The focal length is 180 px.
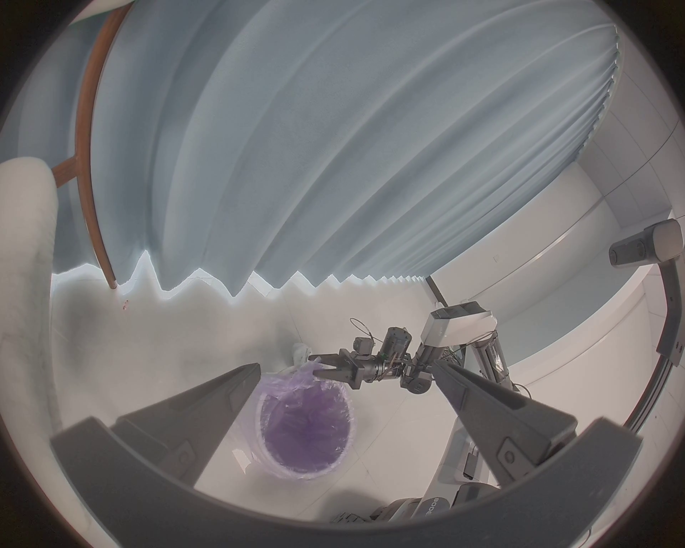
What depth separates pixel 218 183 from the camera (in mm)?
309

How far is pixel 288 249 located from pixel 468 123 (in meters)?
0.66

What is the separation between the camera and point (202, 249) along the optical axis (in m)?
0.43

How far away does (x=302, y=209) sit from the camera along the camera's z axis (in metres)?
0.47

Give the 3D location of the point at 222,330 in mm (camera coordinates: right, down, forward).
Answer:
(-369, 175, 494)

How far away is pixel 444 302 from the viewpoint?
227.9 centimetres

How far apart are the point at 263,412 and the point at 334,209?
0.47 metres

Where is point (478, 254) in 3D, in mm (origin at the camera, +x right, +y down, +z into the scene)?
(1684, -239, 1972)

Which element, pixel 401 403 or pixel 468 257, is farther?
pixel 468 257

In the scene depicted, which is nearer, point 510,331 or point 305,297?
point 305,297

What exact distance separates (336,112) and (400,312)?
4.345 ft

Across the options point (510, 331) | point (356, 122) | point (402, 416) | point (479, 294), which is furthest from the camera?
point (479, 294)

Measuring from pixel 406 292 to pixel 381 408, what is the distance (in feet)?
3.68

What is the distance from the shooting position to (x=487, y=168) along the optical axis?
55.2 cm

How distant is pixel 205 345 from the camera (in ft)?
1.42

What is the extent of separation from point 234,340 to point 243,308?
0.12m

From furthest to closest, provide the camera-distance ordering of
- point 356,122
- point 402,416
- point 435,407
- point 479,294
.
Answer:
point 479,294 → point 435,407 → point 402,416 → point 356,122

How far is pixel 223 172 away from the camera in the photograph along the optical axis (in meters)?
0.29

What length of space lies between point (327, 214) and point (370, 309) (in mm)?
748

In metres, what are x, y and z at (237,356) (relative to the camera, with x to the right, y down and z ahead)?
(-0.316, 0.248, 0.482)

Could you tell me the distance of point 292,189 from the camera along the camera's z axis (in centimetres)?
31.9

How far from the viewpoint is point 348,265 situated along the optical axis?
0.90 metres

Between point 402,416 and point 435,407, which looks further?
point 435,407
